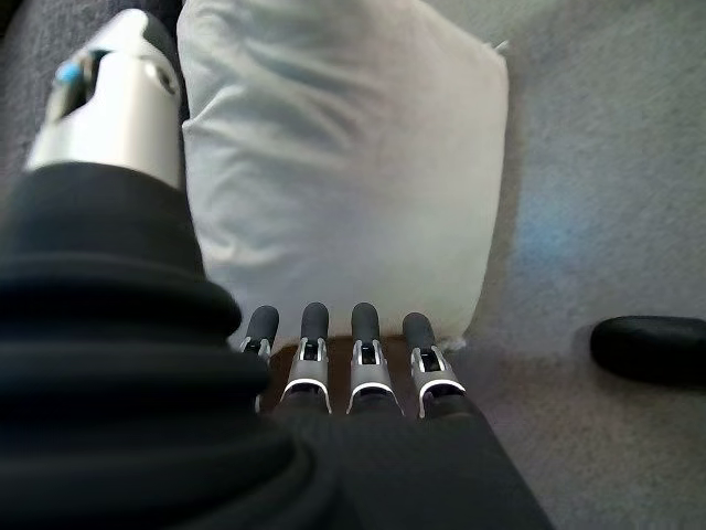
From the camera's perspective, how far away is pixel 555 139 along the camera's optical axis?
1.342 feet

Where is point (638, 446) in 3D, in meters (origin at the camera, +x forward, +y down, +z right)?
(0.353, 0.205, 0.314)

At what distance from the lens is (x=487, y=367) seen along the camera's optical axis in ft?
1.435

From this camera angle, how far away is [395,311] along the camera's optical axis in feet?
1.087

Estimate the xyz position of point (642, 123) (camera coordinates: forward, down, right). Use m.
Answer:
(0.364, -0.127, 0.328)

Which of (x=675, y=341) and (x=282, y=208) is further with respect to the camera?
(x=675, y=341)

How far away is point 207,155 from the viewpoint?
0.255m

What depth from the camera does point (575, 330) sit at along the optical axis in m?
0.388

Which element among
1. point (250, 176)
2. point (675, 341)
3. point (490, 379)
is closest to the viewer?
point (250, 176)

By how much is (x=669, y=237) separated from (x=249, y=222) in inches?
16.11

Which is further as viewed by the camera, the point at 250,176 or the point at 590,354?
the point at 590,354

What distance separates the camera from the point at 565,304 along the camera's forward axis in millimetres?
394

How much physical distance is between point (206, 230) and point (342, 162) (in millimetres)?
113

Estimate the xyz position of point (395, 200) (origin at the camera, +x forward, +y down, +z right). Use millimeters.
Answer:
(281, -37, 54)

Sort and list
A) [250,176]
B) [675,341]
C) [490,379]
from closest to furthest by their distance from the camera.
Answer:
[250,176] < [675,341] < [490,379]

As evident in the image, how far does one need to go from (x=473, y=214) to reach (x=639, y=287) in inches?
7.42

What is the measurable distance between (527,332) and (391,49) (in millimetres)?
351

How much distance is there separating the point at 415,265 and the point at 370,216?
0.077m

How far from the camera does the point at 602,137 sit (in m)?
0.384

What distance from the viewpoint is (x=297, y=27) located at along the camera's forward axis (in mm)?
254

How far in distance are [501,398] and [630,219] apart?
247 millimetres

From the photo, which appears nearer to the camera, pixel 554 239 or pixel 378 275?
pixel 378 275

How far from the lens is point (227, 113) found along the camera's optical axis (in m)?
0.252
